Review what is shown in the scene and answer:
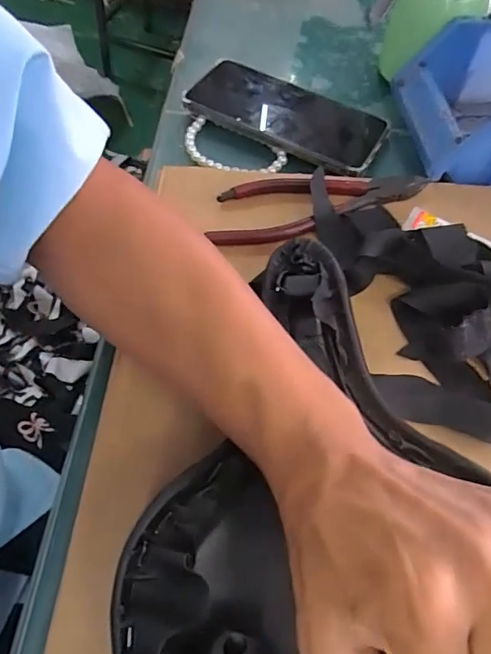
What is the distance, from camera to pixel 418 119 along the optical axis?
0.369 m

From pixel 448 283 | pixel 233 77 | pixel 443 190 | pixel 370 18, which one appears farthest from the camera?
pixel 370 18

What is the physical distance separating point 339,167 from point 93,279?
0.728 feet

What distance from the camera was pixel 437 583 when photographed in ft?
0.429

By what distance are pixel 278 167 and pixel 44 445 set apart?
1.014 feet

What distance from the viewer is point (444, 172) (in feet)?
1.141

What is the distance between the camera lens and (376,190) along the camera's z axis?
1.131ft

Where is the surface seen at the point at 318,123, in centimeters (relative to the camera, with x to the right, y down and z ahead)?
(6.1, -16.8, 38.6)

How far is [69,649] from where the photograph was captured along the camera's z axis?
0.778 feet

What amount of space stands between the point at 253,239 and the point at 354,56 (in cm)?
28.5

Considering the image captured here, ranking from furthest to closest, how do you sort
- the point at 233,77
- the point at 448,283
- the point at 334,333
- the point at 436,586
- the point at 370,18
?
the point at 370,18
the point at 233,77
the point at 448,283
the point at 334,333
the point at 436,586

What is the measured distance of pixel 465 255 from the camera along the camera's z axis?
0.290m

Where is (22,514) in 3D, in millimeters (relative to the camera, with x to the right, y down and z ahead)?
(-164, 138, 377)

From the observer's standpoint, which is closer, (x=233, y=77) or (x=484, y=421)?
(x=484, y=421)

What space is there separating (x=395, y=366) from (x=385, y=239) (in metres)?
0.081

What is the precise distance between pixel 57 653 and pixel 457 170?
0.381 metres

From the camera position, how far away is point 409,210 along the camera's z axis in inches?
13.30

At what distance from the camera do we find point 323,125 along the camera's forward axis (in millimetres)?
384

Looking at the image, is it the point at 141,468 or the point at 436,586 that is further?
the point at 141,468

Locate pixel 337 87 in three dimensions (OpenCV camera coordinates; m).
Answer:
(0.088, -0.229, 0.442)

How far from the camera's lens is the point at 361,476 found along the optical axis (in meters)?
0.173

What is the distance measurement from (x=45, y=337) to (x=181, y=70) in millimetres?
785

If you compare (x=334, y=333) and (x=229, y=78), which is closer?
(x=334, y=333)
